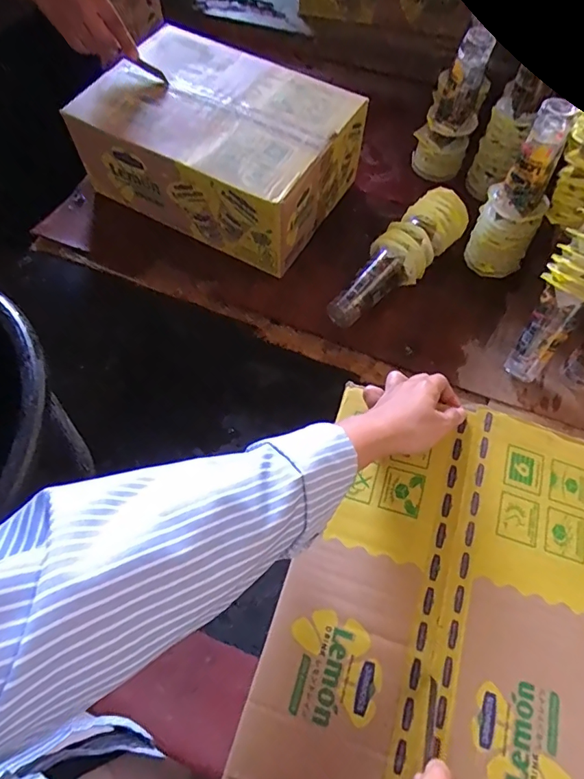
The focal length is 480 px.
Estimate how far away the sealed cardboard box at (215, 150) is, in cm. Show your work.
Edges: (94, 82), (342, 198)
True size ≈ 40.8 cm
Apparent size = √((342 - 94)² + (198 - 82)²) = 274 px
Distance = focal length · true size / apparent size = 480 · 40.8 / 274 = 71.5 cm
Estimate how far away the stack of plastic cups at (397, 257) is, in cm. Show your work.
Edges: (459, 196), (335, 325)
True size ≈ 24.3 cm
Apparent size = √((459 - 335)² + (325 - 196)²) = 179 px
Distance = focal length · true size / apparent size = 480 · 24.3 / 179 = 65.2 cm
